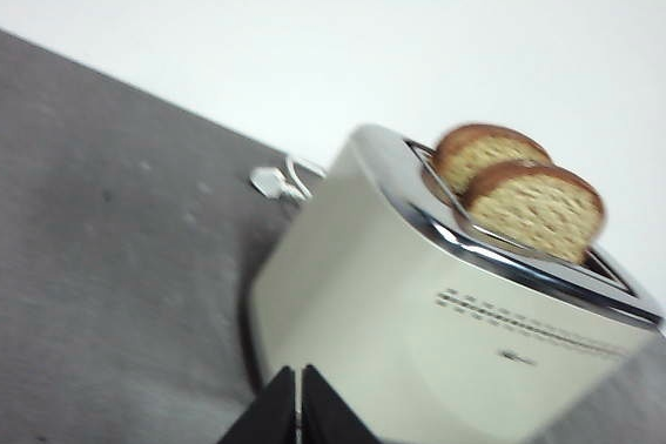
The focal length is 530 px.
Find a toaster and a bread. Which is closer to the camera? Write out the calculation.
Toaster: pixel (458, 336), depth ~ 31.8 cm
Bread: pixel (471, 148), depth ~ 36.6 cm
Depths: 31.8 < 36.6
Closer: toaster
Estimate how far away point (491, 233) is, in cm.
31.1
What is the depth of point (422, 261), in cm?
28.8
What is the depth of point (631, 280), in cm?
39.6
